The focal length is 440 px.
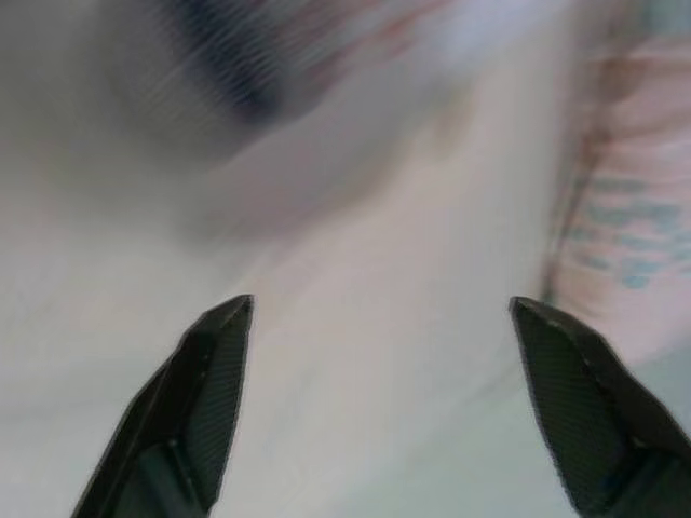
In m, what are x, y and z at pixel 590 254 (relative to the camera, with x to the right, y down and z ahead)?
(0.160, 0.001, 0.287)

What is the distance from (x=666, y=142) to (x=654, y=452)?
18.6 cm

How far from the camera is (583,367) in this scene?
0.080 meters

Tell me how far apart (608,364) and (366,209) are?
11.1cm

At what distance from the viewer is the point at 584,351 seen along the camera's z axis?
0.268 ft

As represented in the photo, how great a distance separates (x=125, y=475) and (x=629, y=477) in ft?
0.248

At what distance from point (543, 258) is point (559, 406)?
24.4 cm

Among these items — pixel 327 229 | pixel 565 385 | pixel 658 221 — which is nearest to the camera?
pixel 565 385

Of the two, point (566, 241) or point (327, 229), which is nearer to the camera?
point (327, 229)

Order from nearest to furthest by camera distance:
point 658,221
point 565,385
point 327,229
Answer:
point 565,385 < point 327,229 < point 658,221

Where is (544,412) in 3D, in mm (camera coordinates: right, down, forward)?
(44, 35, 96)

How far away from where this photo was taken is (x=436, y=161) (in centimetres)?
18.4

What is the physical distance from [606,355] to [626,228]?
205 mm

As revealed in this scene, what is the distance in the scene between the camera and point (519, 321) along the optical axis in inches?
4.31

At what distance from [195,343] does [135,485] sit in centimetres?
2.6

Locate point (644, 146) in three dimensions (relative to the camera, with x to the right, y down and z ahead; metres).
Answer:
(0.142, -0.050, 0.208)

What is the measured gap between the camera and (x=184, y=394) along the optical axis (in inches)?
2.85

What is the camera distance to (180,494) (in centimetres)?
7.1

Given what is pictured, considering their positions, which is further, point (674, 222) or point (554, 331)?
point (674, 222)

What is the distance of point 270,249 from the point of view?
0.155 meters

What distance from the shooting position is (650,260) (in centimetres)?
25.5

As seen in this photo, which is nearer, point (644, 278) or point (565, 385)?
point (565, 385)

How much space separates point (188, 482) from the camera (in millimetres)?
72
